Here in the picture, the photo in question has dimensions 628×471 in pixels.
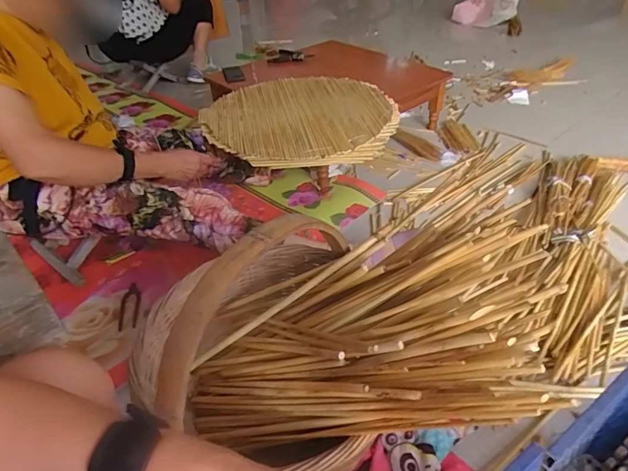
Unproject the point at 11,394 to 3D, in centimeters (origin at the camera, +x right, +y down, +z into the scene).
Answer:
(-21.3, 11.2, 30.7)

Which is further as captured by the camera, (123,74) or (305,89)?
(123,74)

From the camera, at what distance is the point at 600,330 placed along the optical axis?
89.8 cm

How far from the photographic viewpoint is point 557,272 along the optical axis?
100.5 centimetres

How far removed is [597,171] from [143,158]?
1.40 metres

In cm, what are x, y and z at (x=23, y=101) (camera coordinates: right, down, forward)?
(-52.4, -24.1, 78.3)

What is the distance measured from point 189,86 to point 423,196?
1578 mm

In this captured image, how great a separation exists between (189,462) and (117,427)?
0.06 meters

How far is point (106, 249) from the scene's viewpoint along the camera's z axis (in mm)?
1253

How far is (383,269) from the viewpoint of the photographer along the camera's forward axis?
643mm

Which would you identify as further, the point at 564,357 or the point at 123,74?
the point at 123,74

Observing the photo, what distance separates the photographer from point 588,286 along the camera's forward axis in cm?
98.4

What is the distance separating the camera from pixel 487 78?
220.8 centimetres

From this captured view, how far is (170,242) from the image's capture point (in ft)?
4.05

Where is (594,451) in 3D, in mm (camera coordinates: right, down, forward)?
(448, 345, 655)

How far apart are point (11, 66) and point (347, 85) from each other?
3.181 feet

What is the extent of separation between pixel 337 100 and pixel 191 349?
44.81 inches

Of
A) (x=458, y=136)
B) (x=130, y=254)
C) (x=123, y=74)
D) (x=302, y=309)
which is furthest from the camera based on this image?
(x=123, y=74)

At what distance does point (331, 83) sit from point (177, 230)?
2.745 feet

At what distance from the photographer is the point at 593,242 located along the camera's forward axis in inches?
43.57

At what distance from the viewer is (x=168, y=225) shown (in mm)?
1021

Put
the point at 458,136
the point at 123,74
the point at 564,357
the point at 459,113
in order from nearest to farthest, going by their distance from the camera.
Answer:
the point at 564,357
the point at 458,136
the point at 459,113
the point at 123,74

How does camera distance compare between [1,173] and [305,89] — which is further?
[305,89]
